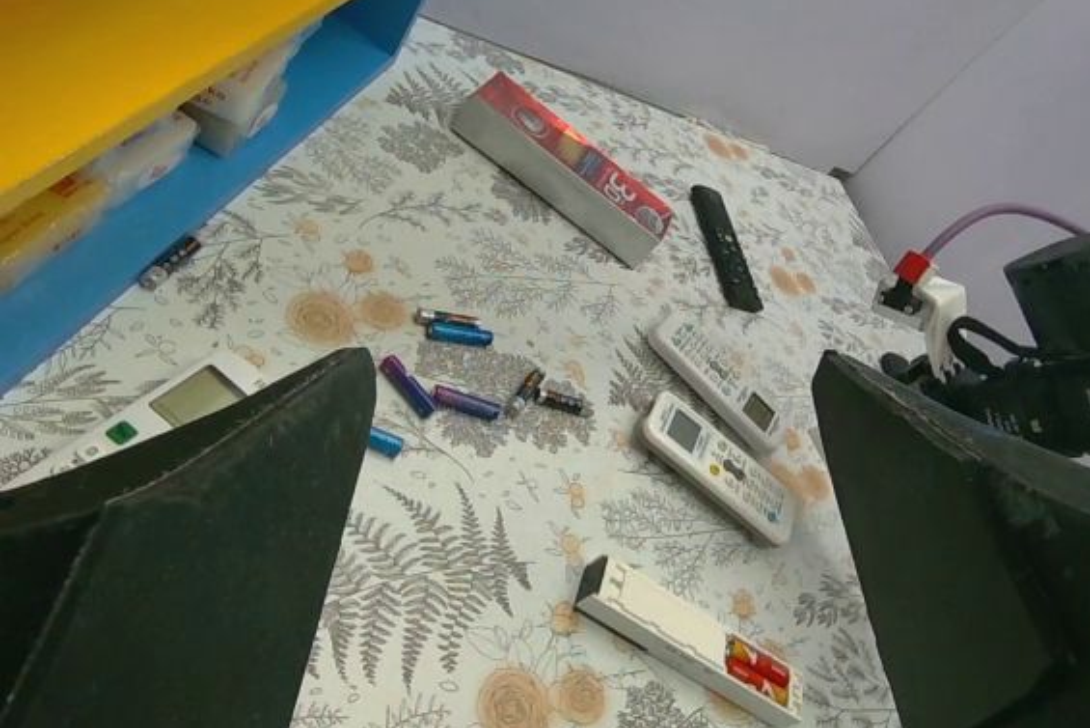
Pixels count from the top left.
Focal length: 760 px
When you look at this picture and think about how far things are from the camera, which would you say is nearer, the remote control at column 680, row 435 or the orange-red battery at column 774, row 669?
the orange-red battery
